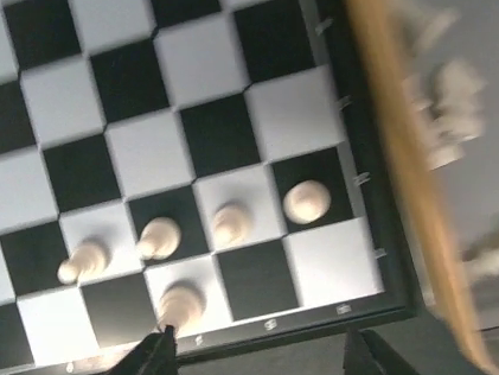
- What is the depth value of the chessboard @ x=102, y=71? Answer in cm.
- 19.5cm
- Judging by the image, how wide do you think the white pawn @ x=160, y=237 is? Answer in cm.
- 1.6cm
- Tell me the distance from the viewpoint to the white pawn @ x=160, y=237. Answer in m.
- 0.189m
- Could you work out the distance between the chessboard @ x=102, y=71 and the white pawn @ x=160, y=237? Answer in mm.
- 74mm
